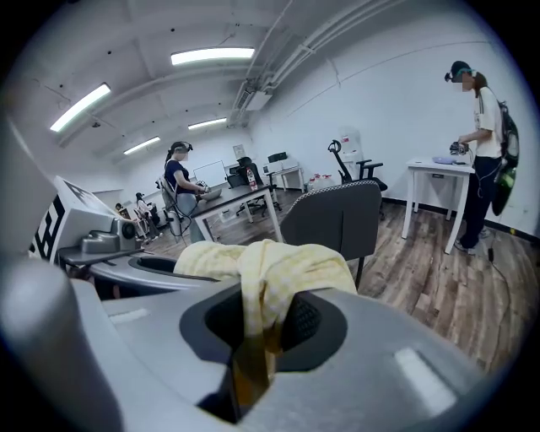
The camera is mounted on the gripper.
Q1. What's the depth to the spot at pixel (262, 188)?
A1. The camera is 1.237 meters from the spot at pixel (262, 188).

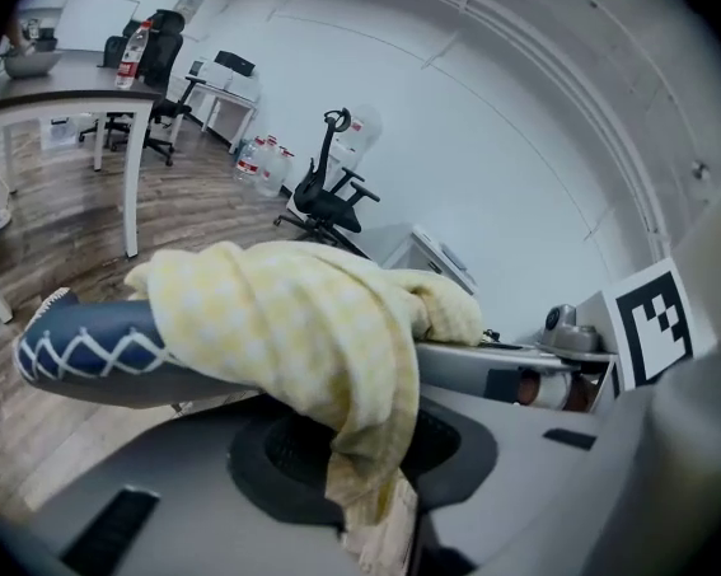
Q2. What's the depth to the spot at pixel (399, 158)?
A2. The camera is 1.643 meters from the spot at pixel (399, 158).

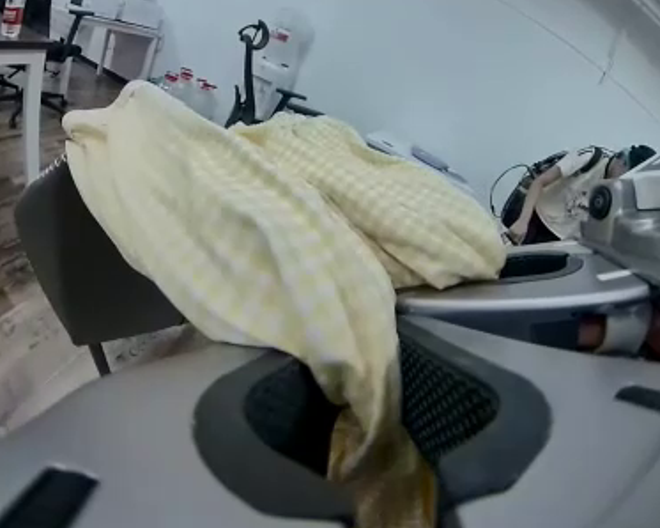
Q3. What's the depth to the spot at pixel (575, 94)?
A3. The camera is 1.300 meters from the spot at pixel (575, 94).

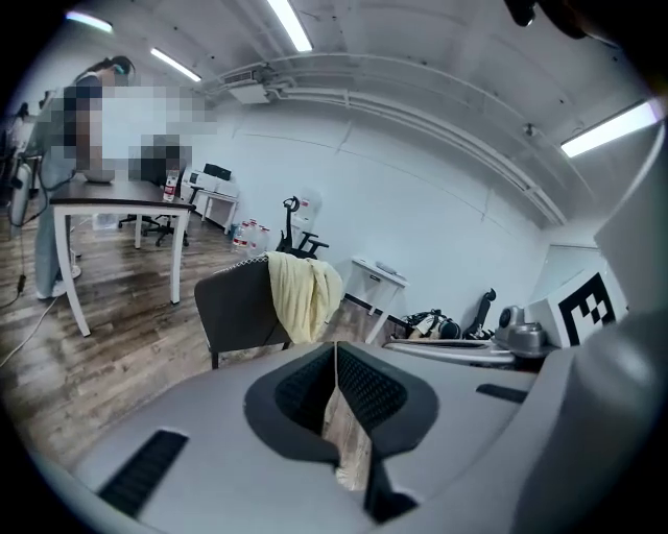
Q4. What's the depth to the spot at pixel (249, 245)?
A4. The camera is 2.225 meters from the spot at pixel (249, 245).

